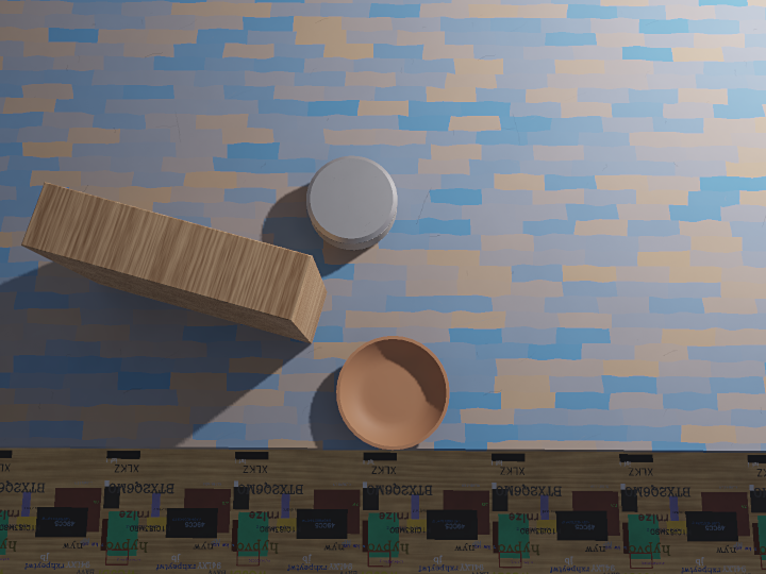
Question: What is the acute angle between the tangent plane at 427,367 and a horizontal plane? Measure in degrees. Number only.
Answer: 39

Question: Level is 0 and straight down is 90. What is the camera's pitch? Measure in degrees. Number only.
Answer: 80

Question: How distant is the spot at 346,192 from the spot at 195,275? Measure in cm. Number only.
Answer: 20

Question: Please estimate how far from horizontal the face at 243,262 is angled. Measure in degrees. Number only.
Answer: 0

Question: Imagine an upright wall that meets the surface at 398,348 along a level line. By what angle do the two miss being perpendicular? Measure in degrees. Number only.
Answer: 43

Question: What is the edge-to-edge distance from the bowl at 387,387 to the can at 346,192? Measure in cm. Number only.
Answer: 9

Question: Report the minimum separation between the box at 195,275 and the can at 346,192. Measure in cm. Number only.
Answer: 4

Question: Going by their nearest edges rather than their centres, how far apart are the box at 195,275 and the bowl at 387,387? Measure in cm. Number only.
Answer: 4

